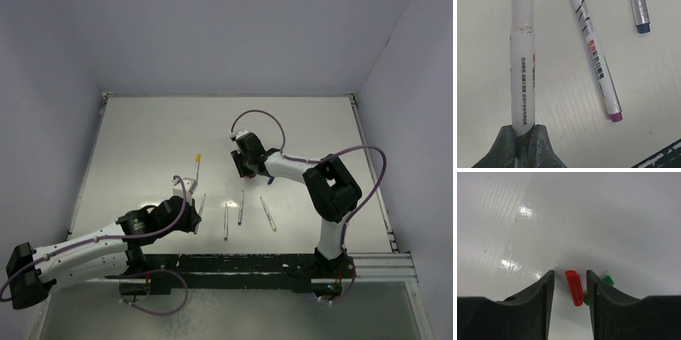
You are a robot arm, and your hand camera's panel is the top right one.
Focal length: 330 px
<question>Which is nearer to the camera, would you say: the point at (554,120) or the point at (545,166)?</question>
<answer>point at (545,166)</answer>
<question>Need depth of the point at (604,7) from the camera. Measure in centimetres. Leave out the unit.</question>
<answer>24.9</answer>
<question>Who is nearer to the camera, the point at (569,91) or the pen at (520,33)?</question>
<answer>pen at (520,33)</answer>
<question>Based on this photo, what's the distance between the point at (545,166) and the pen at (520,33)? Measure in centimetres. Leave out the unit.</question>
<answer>5.3</answer>
